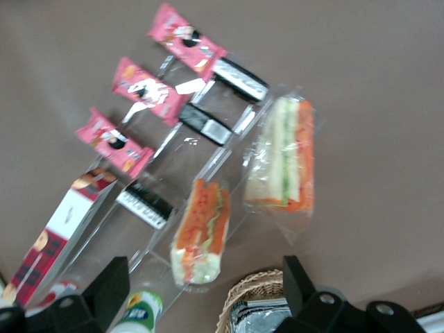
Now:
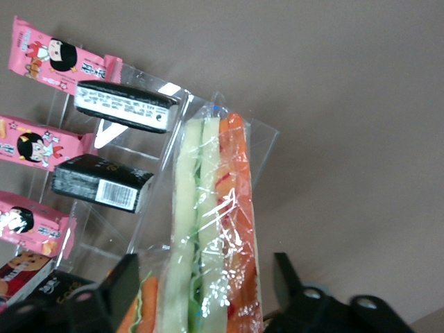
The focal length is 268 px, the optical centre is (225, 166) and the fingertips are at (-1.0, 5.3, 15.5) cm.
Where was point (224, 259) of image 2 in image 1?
[298, 167]
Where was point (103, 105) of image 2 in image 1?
[230, 75]
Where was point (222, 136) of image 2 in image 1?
[300, 110]
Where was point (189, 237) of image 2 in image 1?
[282, 151]
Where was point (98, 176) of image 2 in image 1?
[209, 117]
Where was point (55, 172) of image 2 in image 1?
[184, 107]
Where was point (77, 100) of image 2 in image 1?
[215, 68]
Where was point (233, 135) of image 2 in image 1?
[306, 111]
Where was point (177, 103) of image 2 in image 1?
[269, 86]
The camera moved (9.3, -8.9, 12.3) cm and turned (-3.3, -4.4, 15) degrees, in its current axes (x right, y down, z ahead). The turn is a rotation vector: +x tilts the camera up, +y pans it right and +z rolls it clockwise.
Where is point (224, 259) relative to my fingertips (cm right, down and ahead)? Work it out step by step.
In image 1: (298, 167)
Lens distortion: small
With the camera's turn undone = (298, 167) rotated by (3.3, 4.4, -15) degrees = (316, 129)
Disparity in y = 129 − 259 = -130 px
Pixels from centre = 129 − 166 = -37 px
Depth = (focal length × move down − pixels from centre × move ahead) / disparity = (268 × (-8.9) − (-37) × 12.3) / (-130) = (-2385.2 − (-455.1)) / (-130) = -1930.1 / (-130) = 14.8 cm
Right of the camera = (x − centre x) × depth / focal length = (224 − 225) × 14.8 / 268 = -0.1 cm
Down from the camera = (y − centre y) × depth / focal length = (259 − 166) × 14.8 / 268 = 5.1 cm
Offset = (right, down, depth) − fingertips = (-0.1, 5.1, 14.8) − (-1.0, 5.3, 15.5) = (0.9, -0.2, -0.7) cm
Between the fingers? yes
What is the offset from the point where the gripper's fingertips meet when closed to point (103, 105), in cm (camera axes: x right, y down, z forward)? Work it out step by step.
In image 1: (230, 75)
Lens distortion: small
With the camera's turn undone = (230, 75) rotated by (3.3, 4.4, -15) degrees = (224, 57)
Disparity in x = 224 − 103 = 121 px
Pixels from centre = 224 − 225 = -1 px
Depth = (focal length × move right − pixels from centre × move ahead) / disparity = (268 × 9.3 − (-1) × 12.3) / 121 = (2492.4 − (-12.3)) / 121 = 2504.7 / 121 = 20.7 cm
Right of the camera = (x − centre x) × depth / focal length = (103 − 225) × 20.7 / 268 = -9.4 cm
Down from the camera = (y − centre y) × depth / focal length = (105 − 166) × 20.7 / 268 = -4.7 cm
Offset = (right, down, depth) − fingertips = (-9.4, -4.7, 20.7) − (-1.0, 5.3, 15.5) = (-8.4, -10.0, 5.2) cm
Between the fingers? no
